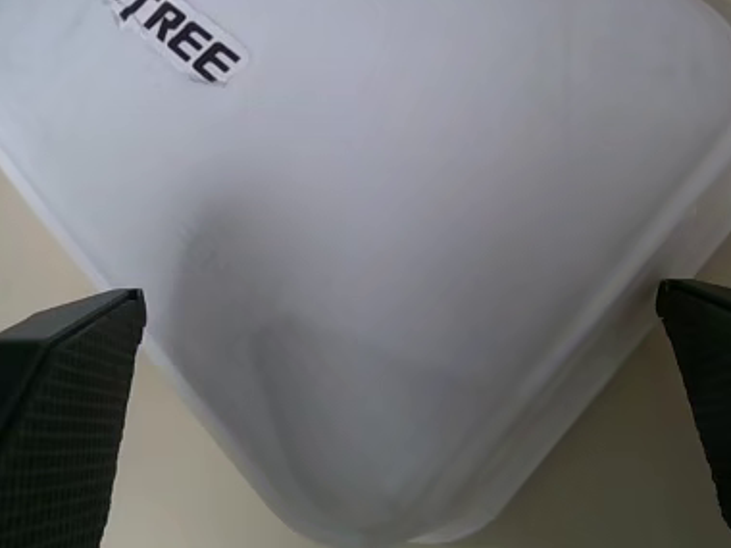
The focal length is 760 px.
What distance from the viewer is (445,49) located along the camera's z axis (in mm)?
102

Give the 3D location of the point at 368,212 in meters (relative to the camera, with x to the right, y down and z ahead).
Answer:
(0.000, -0.008, 0.098)

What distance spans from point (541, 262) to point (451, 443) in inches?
0.93

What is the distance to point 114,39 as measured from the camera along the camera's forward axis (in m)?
0.135

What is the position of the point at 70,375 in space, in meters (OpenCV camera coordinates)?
(-0.029, 0.010, 0.075)

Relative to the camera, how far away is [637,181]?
0.089 metres

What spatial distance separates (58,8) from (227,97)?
0.195 feet

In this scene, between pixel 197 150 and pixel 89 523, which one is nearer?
pixel 89 523

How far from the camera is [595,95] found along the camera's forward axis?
0.309ft

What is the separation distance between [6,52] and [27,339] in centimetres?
10.6

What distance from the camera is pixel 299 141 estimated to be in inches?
4.26

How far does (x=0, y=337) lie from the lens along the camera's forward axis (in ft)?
0.243

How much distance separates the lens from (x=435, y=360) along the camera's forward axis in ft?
0.293

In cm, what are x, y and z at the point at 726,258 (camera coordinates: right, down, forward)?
(5.2, -0.2, 10.9)

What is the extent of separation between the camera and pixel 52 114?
0.138 metres

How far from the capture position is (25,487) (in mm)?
65

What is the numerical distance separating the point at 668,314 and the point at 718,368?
0.010 meters

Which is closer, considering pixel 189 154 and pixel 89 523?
pixel 89 523

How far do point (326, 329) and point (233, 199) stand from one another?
2.7cm
